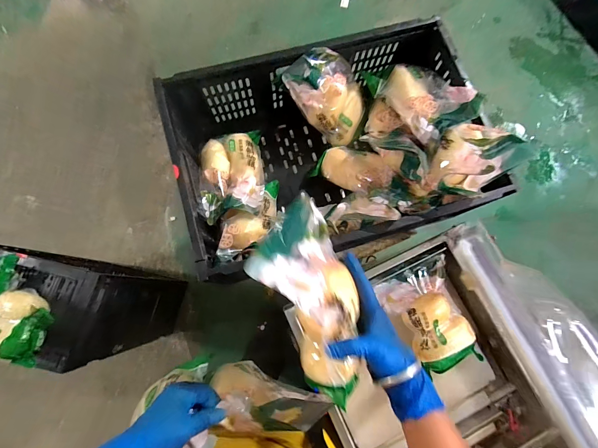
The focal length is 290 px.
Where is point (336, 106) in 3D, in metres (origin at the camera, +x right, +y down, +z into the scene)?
(0.086, -0.268, 0.662)

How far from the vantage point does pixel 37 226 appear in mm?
1315

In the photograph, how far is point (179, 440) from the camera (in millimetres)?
352

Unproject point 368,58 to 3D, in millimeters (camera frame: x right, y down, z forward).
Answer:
(155, -373, 656)

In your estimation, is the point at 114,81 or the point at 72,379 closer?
the point at 72,379

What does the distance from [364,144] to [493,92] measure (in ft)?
4.37

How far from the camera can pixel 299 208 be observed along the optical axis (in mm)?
398

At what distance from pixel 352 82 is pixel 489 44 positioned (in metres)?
1.43

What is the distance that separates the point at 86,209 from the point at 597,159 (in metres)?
2.43

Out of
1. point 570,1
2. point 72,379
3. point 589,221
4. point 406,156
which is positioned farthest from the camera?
point 570,1

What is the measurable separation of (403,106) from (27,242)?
63.50 inches

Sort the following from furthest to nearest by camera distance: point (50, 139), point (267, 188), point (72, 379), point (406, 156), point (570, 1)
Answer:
point (570, 1) → point (50, 139) → point (72, 379) → point (267, 188) → point (406, 156)

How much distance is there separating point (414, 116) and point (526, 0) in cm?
187.1

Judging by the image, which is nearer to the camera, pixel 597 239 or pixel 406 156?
pixel 406 156

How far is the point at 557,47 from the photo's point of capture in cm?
160.1

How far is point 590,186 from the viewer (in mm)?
1352

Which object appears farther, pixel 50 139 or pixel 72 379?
pixel 50 139

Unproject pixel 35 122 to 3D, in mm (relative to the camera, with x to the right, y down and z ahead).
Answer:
(-1336, -517, 1480)

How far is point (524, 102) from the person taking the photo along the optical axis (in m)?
1.54

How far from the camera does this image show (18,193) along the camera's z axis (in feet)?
4.49

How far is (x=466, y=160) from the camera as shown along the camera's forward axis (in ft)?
1.68

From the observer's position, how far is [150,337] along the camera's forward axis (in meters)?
1.04

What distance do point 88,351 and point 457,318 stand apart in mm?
851
